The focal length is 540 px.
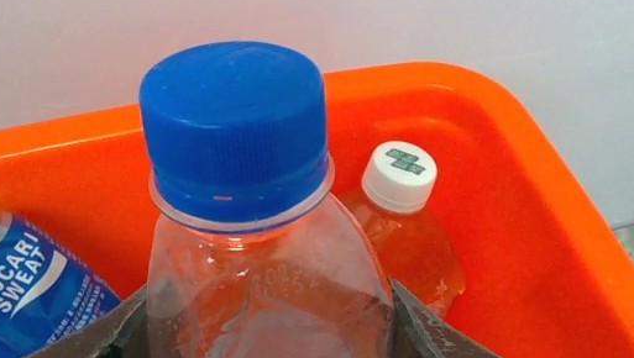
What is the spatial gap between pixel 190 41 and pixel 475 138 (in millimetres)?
167

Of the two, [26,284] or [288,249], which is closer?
[288,249]

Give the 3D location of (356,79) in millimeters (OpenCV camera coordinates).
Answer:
(18, -46, 255)

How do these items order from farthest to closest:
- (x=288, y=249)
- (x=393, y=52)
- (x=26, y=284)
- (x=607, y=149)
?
(x=607, y=149) > (x=393, y=52) > (x=26, y=284) > (x=288, y=249)

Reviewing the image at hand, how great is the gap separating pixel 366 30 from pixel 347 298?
0.833 feet

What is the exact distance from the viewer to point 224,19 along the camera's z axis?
303mm

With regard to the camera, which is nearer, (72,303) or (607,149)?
(72,303)

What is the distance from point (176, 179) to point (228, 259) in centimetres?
1.9

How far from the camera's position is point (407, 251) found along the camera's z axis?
0.244 metres

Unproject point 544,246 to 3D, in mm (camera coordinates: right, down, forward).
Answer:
(91, 27, 214)

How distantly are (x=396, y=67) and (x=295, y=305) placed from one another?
178mm

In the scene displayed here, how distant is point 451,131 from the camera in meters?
0.258

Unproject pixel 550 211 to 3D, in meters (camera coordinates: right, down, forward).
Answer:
(0.092, 0.013, 0.210)

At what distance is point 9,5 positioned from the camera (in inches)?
10.39

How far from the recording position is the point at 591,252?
19.8 centimetres

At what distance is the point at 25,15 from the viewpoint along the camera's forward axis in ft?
0.884

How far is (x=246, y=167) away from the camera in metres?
0.089

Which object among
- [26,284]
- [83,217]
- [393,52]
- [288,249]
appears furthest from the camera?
[393,52]

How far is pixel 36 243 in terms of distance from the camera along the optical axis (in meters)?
0.215

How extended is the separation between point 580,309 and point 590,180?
0.413 meters

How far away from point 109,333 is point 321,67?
0.274 metres

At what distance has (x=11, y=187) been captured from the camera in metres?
0.227

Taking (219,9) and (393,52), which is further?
(393,52)
